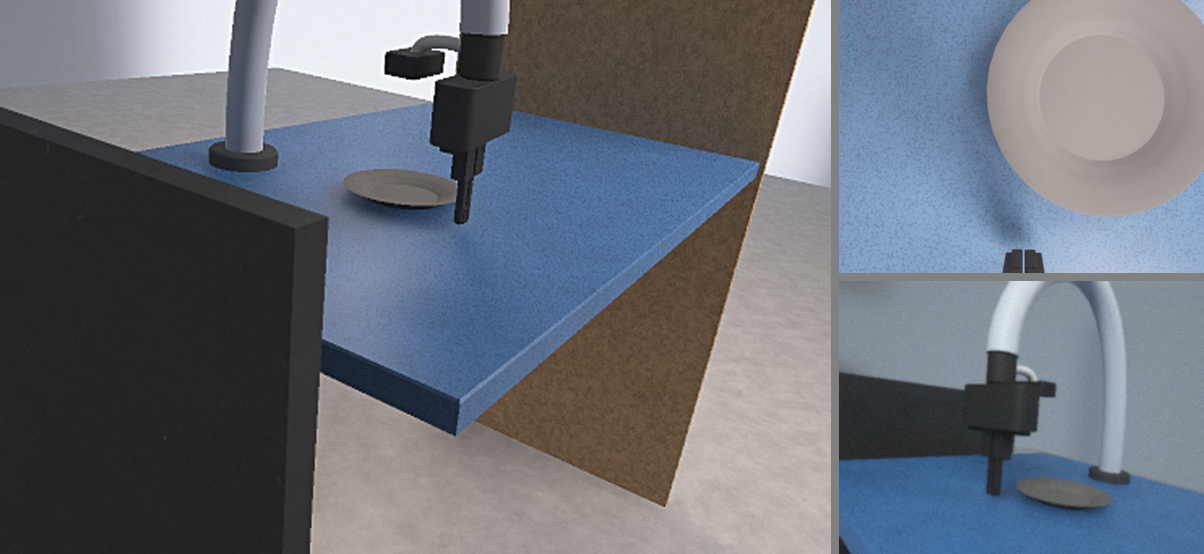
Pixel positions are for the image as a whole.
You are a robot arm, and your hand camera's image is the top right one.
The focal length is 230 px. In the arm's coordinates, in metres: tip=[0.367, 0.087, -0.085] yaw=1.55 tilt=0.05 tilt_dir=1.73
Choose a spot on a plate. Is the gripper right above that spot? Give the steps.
Plate: at (1101, 102)
Where the gripper would land: (1023, 251)
Offset right in the picture: about 0.052 m
Offset up in the picture: about 0.100 m
Picture right, in the arm's axes = (cos(yaw), sin(yaw)) = (cos(1.55), sin(1.55)) = (0.021, 1.000)
Picture up, in the arm's axes = (-sin(yaw), cos(yaw)) = (-1.000, 0.021)
Move = offset right * picture right + offset up * picture up = 0.052 * (0.021, 1.000) + 0.100 * (-1.000, 0.021) = (-0.099, 0.054) m
Goal = tip + move = (0.367, 0.087) + (-0.099, 0.054) = (0.268, 0.141) m
Distance to move = sqrt((-0.099)^2 + 0.054^2) = 0.113 m
Lined up (within 0.02 m)? 0.113 >= 0.02, so no
